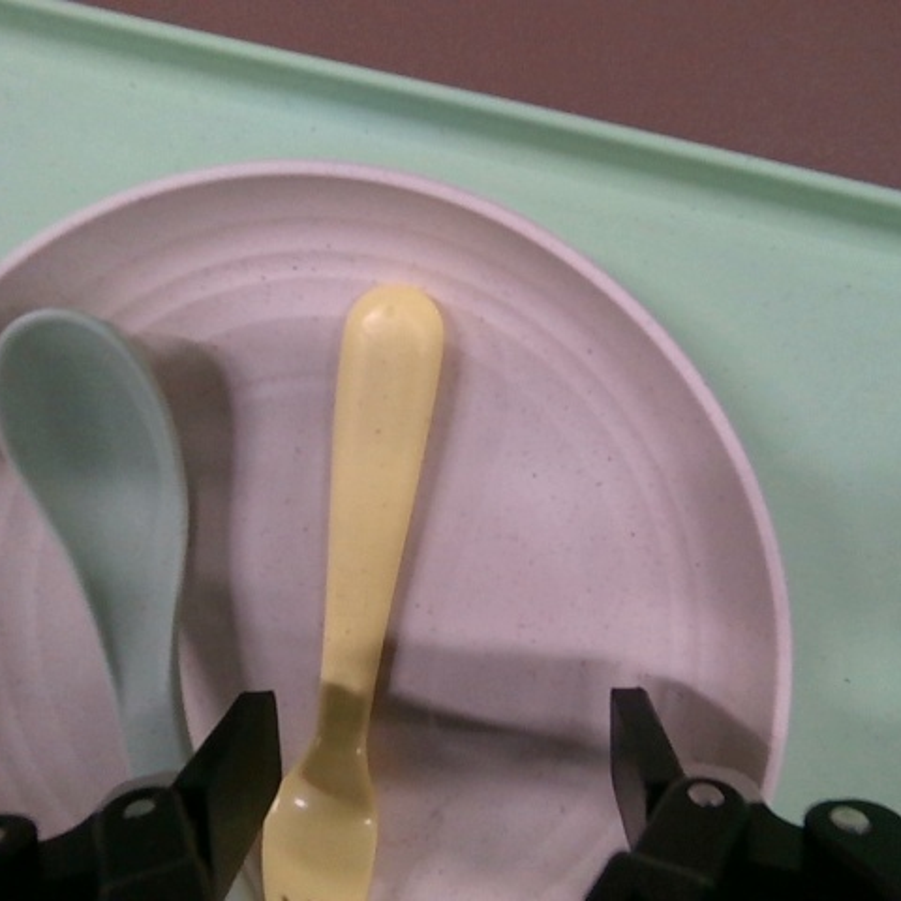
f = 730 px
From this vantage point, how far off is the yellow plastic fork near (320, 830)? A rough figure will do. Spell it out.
one hundred sixty-one millimetres
